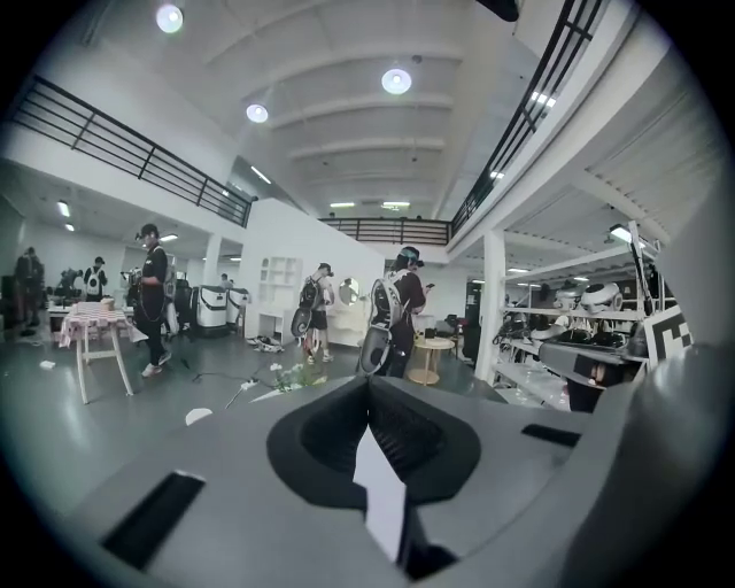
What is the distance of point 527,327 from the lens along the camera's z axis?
105.95 inches

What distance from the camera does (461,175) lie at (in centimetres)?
685.7

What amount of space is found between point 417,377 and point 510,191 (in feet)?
12.37

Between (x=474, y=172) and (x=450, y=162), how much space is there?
1.30m

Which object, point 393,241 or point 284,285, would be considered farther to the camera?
point 393,241

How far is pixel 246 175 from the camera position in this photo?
646.7 cm

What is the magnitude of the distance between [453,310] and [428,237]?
12.818 ft

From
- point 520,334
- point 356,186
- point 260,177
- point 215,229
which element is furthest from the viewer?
point 356,186

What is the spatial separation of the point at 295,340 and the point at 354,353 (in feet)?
6.05

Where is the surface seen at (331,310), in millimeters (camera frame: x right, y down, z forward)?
(-1127, 720, 5297)

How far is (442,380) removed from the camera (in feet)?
11.52

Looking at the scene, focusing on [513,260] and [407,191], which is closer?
[513,260]

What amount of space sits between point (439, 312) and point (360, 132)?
940.4cm

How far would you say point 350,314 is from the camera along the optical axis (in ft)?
17.21

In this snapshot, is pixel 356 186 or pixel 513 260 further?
pixel 356 186

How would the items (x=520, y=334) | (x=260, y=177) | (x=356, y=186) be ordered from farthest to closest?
(x=356, y=186), (x=260, y=177), (x=520, y=334)

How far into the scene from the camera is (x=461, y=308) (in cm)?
834.3

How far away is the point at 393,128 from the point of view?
19.427 feet

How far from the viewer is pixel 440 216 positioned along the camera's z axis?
10572 millimetres

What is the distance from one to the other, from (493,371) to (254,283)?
24.415 ft

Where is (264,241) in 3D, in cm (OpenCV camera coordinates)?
(-370.0, -164.0, 564.8)

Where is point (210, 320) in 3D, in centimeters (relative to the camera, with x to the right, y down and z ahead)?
(-445.8, 95.9, 393.3)

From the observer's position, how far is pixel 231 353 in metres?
3.42
